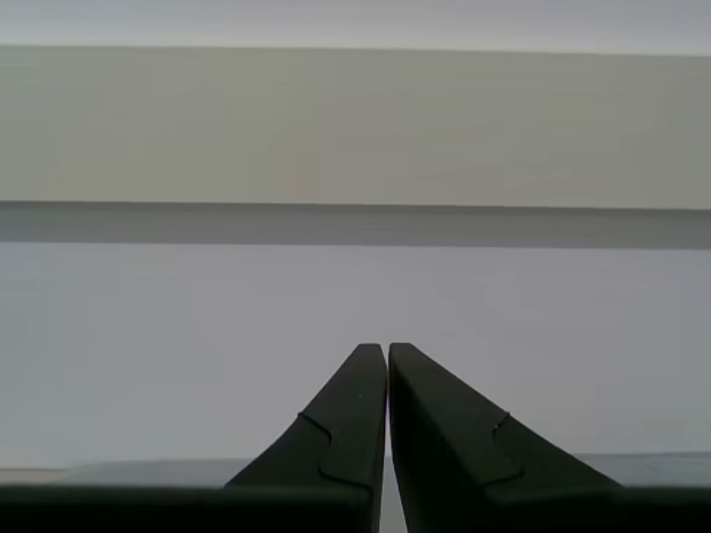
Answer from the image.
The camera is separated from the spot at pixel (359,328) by 0.55 m.
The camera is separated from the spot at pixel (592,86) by 0.45 m.
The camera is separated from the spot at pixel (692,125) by 0.47 m.
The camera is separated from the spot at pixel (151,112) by 0.44 m.
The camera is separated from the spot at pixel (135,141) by 0.44 m.
